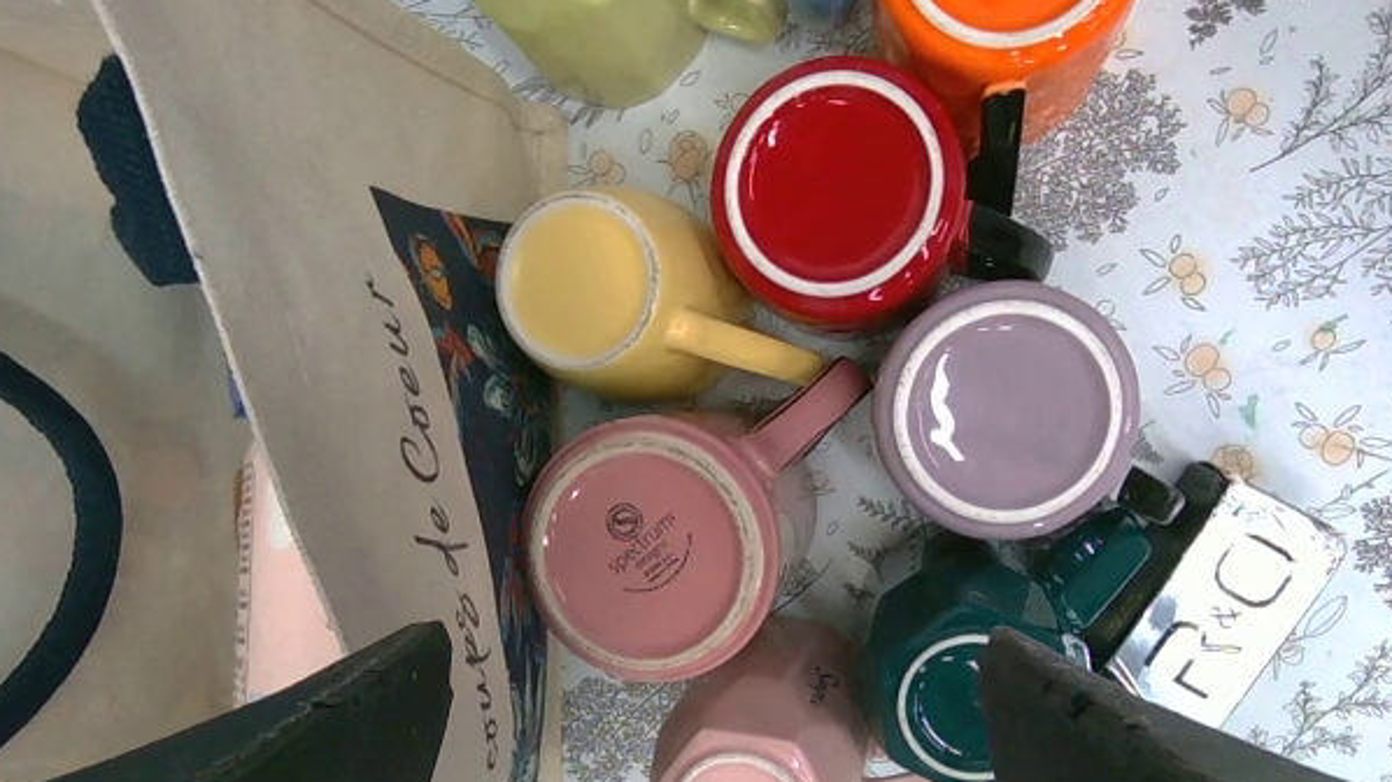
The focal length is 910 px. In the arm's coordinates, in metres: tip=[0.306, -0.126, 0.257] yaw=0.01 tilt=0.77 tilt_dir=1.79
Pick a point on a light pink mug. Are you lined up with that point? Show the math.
Light pink mug: at (666, 522)
Spot straight below the gripper: (827, 505)
Gap right in the image ≈ -0.041 m
Gap up in the image ≈ 0.003 m
Image right, in the arm's axes = (cos(yaw), sin(yaw)) = (cos(0.01), sin(0.01)) = (1.000, 0.010)
Image up, in the arm's axes = (-sin(yaw), cos(yaw)) = (-0.010, 1.000)
Move = gap right × image right + gap up × image up = -0.041 × (1.000, 0.010) + 0.003 × (-0.010, 1.000) = (-0.041, 0.003) m
Target = tip + move = (0.306, -0.126) + (-0.041, 0.003) = (0.265, -0.123) m
Length of the move = √((-0.041)² + 0.003²) = 0.041 m
Lined up (within 0.02 m)? 0.041 ≥ 0.02, so no
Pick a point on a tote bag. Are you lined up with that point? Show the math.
Tote bag: at (348, 161)
Spot straight below the gripper: (827, 505)
Gap right in the image ≈ -0.115 m
Gap up in the image ≈ 0.102 m
Image right, in the arm's axes = (cos(yaw), sin(yaw)) = (cos(0.01), sin(0.01)) = (1.000, 0.010)
Image up, in the arm's axes = (-sin(yaw), cos(yaw)) = (-0.010, 1.000)
Move = gap right × image right + gap up × image up = -0.115 × (1.000, 0.010) + 0.102 × (-0.010, 1.000) = (-0.116, 0.101) m
Target = tip + move = (0.306, -0.126) + (-0.116, 0.101) = (0.190, -0.025) m
Length of the move = √((-0.116)² + 0.101²) = 0.154 m
Lined up (within 0.02 m)? 0.154 ≥ 0.02, so no
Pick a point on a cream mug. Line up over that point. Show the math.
Cream mug: at (620, 301)
Spot straight below the gripper: (827, 505)
Gap right in the image ≈ -0.059 m
Gap up in the image ≈ 0.073 m
Image right, in the arm's axes = (cos(yaw), sin(yaw)) = (cos(0.01), sin(0.01)) = (1.000, 0.010)
Image up, in the arm's axes = (-sin(yaw), cos(yaw)) = (-0.010, 1.000)
Move = gap right × image right + gap up × image up = -0.059 × (1.000, 0.010) + 0.073 × (-0.010, 1.000) = (-0.060, 0.072) m
Target = tip + move = (0.306, -0.126) + (-0.060, 0.072) = (0.246, -0.054) m
Length of the move = √((-0.060)² + 0.072²) = 0.094 m
Lined up to begin with (within 0.02 m)? 0.094 ≥ 0.02, so no
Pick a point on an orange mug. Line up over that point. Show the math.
Orange mug: at (983, 29)
Spot straight below the gripper: (827, 505)
Gap right in the image ≈ 0.050 m
Gap up in the image ≈ 0.156 m
Image right, in the arm's axes = (cos(yaw), sin(yaw)) = (cos(0.01), sin(0.01)) = (1.000, 0.010)
Image up, in the arm's axes = (-sin(yaw), cos(yaw)) = (-0.010, 1.000)
Move = gap right × image right + gap up × image up = 0.050 × (1.000, 0.010) + 0.156 × (-0.010, 1.000) = (0.048, 0.157) m
Target = tip + move = (0.306, -0.126) + (0.048, 0.157) = (0.354, 0.031) m
Length of the move = √(0.048² + 0.157²) = 0.164 m
Lined up to begin with (within 0.02 m)? 0.164 ≥ 0.02, so no
